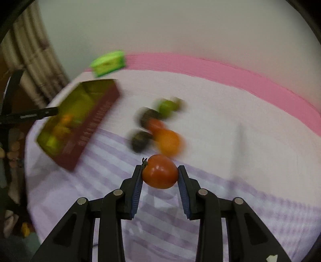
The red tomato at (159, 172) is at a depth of 0.099 m.
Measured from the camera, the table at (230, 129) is 0.204 m away.
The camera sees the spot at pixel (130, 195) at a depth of 0.074 m.
